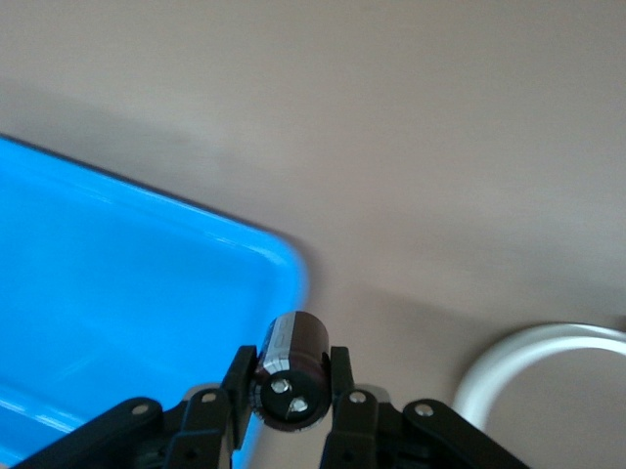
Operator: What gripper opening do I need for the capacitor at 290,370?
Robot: 0.028 meters
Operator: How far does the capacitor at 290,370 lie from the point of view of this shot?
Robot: 0.137 meters
